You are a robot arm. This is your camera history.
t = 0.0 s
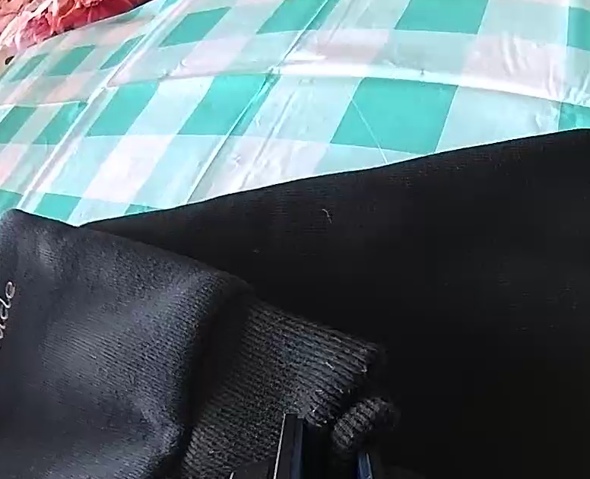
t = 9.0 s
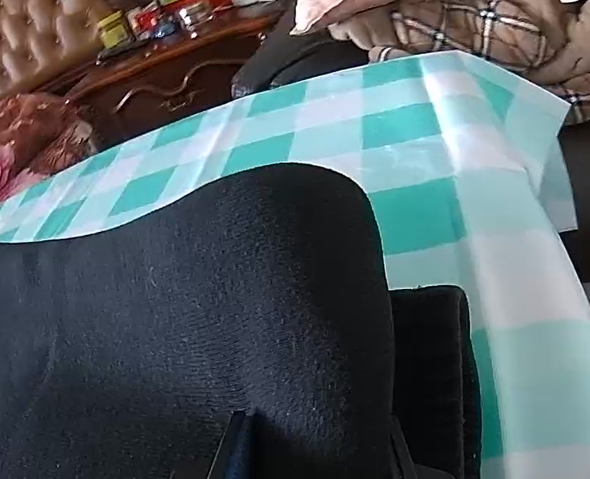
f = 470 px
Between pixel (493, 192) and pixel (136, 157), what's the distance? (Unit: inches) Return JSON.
{"value_in": 14.3}
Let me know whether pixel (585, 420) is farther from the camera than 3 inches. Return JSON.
{"value": true}
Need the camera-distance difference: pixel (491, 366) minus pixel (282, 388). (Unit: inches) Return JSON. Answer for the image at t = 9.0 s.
{"value_in": 1.7}
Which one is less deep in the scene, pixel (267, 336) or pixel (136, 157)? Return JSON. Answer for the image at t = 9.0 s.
{"value": "pixel (267, 336)"}
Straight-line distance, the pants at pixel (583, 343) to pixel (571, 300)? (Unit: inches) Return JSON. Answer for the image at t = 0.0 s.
{"value_in": 0.6}
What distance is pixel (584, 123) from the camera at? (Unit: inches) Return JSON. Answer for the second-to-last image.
{"value_in": 7.9}
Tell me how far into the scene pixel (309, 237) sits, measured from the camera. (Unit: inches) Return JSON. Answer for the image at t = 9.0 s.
{"value_in": 6.0}
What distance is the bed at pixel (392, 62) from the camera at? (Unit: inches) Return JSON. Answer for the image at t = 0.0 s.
{"value_in": 10.7}
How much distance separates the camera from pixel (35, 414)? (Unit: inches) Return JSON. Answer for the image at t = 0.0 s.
{"value_in": 6.9}
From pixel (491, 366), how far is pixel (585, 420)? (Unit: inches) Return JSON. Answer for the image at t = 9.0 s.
{"value_in": 1.7}
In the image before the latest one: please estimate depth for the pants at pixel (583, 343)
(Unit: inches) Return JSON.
{"value_in": 4.9}
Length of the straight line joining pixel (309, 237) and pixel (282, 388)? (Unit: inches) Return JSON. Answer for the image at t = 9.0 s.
{"value_in": 2.1}
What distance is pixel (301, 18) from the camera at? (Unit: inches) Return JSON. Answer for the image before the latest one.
{"value_in": 13.5}
